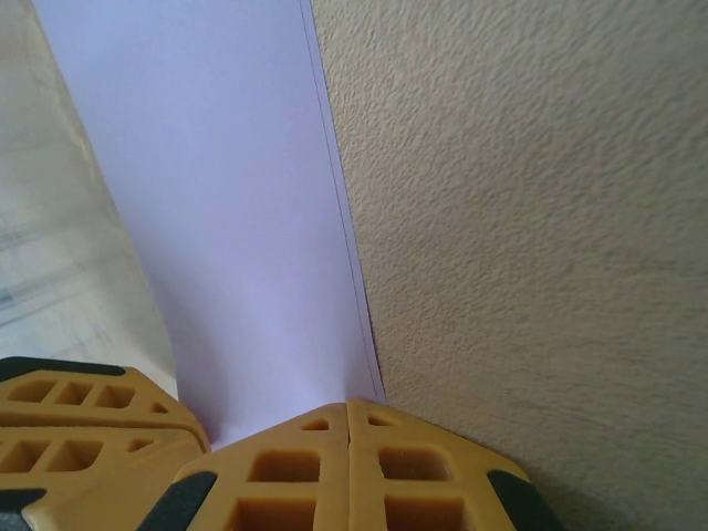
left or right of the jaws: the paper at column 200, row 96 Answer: Left.
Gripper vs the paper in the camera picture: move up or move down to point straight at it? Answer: Up.
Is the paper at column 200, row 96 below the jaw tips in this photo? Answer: No.
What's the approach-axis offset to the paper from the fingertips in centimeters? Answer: Around 1.9 cm.
